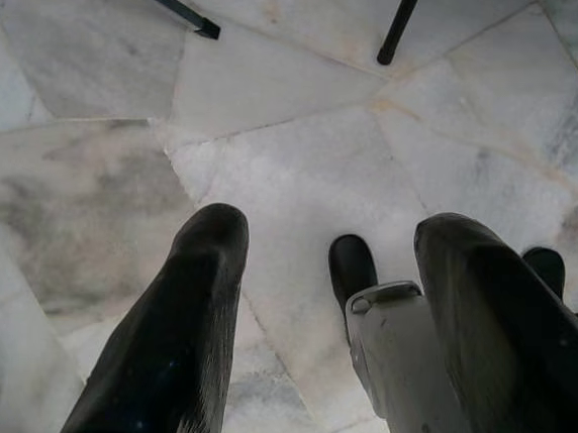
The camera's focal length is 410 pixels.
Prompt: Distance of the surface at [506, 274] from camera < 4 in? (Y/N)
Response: Y.

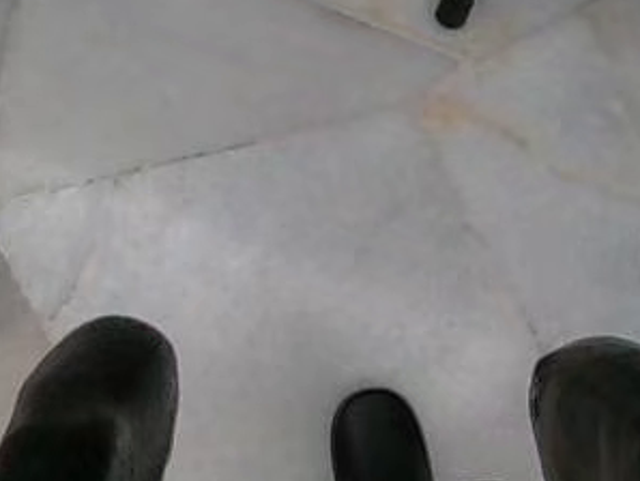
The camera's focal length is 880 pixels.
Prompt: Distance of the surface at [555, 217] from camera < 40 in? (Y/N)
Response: Y.

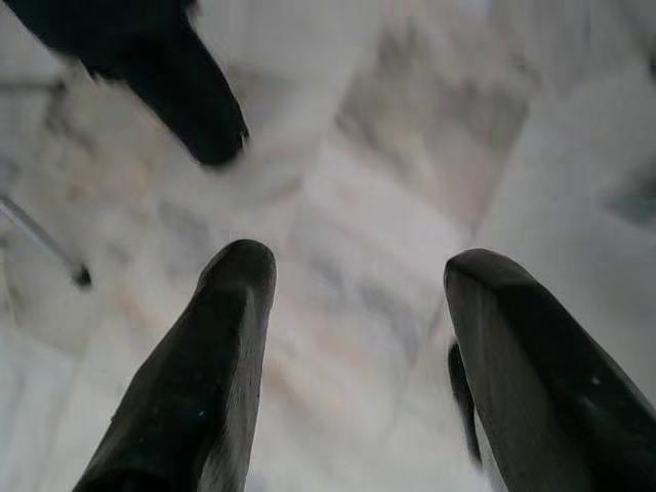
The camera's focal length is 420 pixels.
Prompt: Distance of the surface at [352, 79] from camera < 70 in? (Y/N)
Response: Y.

